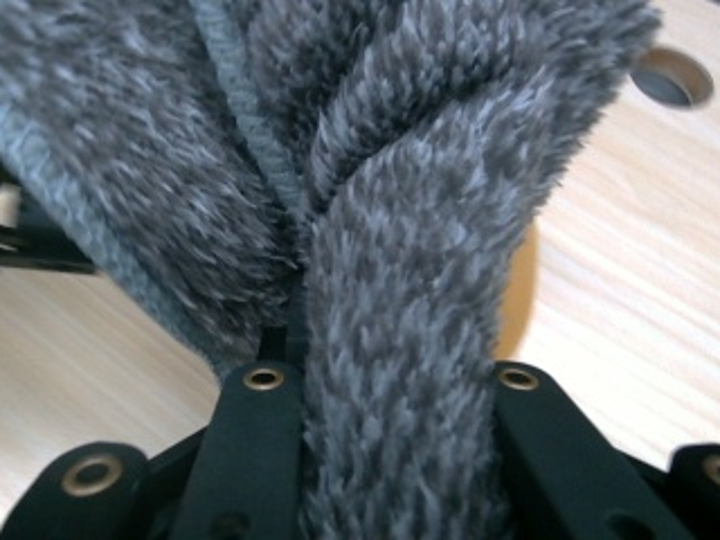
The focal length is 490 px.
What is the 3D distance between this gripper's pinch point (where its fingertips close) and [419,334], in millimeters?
44

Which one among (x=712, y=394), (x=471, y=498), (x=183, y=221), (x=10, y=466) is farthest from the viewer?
(x=712, y=394)

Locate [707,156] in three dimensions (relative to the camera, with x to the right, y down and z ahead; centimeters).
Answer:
(18.6, -6.1, 27.7)

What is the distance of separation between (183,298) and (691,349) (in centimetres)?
22.6

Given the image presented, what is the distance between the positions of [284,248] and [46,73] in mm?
52

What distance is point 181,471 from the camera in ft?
0.221

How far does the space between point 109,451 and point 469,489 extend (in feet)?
0.153

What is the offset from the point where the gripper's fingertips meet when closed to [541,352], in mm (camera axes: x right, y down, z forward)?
(78, 29, 104)

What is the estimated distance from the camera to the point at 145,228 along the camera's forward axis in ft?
0.294

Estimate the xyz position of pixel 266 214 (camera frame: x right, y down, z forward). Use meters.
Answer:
(-0.019, -0.011, 0.098)

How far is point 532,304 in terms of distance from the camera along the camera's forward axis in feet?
0.739

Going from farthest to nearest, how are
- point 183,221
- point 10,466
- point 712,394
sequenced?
point 712,394 → point 10,466 → point 183,221

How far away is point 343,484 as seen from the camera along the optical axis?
0.205 ft

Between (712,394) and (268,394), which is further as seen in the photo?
(712,394)

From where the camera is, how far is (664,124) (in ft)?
0.928

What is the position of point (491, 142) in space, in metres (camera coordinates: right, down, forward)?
(0.020, -0.019, 0.076)

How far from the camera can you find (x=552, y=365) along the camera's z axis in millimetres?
215

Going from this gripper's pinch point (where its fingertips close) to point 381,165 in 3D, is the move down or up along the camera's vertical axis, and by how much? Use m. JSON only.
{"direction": "up", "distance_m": 0.023}

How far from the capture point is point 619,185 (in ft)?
0.856

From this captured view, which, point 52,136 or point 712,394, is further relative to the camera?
point 712,394

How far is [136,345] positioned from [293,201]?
133 mm

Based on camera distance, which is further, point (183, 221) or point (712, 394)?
point (712, 394)

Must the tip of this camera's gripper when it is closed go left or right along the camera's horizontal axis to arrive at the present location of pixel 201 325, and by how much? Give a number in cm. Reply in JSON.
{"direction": "left", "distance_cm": 3.4}

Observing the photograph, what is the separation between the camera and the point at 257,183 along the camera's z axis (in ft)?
0.320

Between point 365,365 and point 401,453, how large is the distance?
1.2cm

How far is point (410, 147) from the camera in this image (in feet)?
0.259
